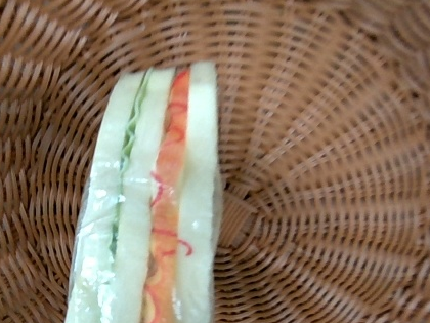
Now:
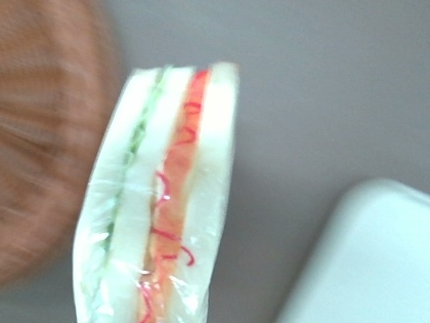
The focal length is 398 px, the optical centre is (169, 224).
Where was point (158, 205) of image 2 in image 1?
moved
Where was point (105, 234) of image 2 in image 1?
moved
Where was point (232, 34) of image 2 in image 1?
out of view
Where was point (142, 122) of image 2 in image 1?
moved
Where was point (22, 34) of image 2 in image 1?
[391, 196]
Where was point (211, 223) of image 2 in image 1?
moved
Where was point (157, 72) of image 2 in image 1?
moved
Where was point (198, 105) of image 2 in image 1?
moved
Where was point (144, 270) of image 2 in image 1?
moved
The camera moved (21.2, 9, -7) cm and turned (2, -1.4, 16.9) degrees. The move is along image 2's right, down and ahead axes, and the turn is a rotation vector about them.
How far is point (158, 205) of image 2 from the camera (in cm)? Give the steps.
In image 1: it moved, so can't triangulate
Estimated depth ~ 13.4 cm
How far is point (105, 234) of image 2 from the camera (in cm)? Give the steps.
In image 1: it moved, so can't triangulate
Estimated depth ~ 13.1 cm
